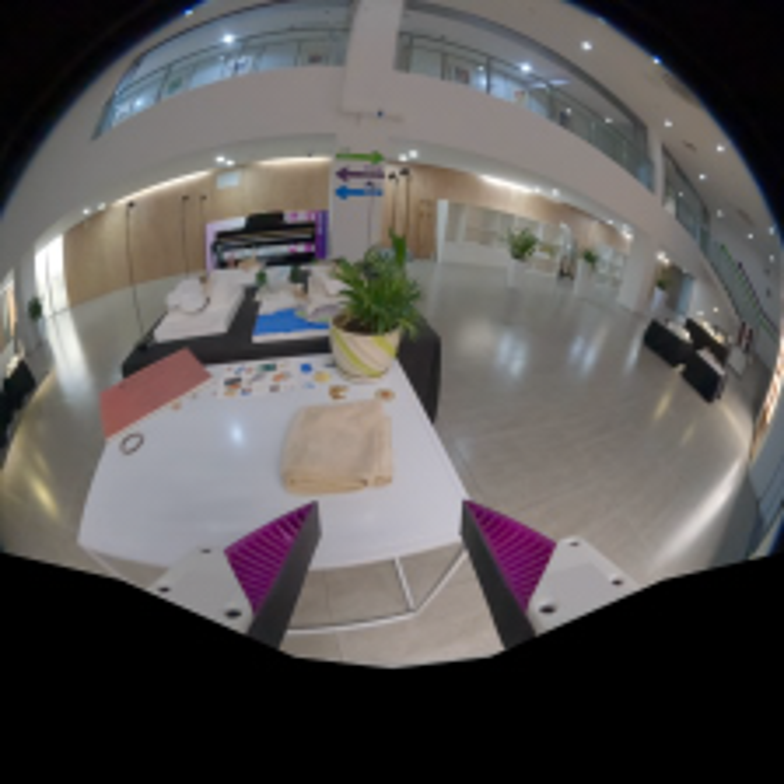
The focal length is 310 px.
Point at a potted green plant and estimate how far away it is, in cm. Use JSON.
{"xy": [379, 295], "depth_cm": 66.6}
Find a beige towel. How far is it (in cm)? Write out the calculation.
Location: (341, 446)
Edge pixels: (286, 454), (391, 442)
Apparent size = √((391 − 286)² + (454 − 442)²) = 106 px
True size ≈ 20.1 cm
Distance = focal length × true size / apparent size = 310 × 20.1 / 106 = 58.8 cm
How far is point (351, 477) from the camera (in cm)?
51.4
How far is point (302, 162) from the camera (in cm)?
409.0
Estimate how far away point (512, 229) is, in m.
5.63
